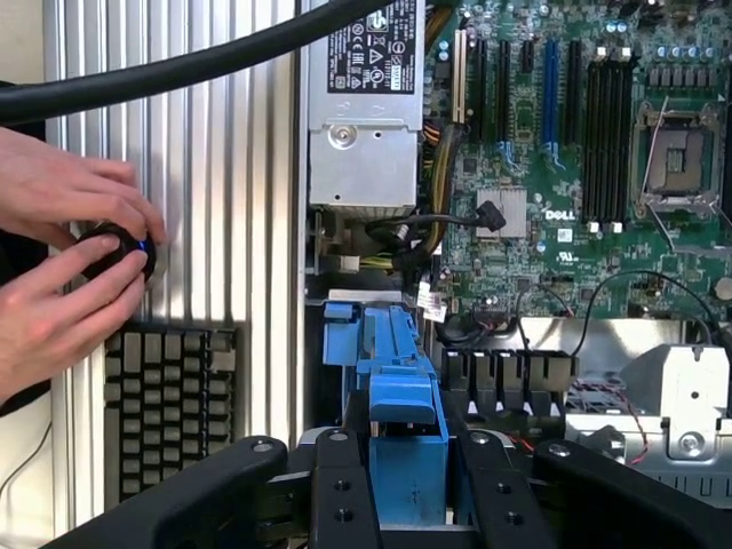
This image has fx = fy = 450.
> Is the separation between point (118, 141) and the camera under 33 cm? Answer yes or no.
No
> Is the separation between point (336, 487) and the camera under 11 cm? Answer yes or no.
Yes
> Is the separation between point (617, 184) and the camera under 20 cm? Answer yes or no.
No
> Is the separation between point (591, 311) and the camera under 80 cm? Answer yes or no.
Yes
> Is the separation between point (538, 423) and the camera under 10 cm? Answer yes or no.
No
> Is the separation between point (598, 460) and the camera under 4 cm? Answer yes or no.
No
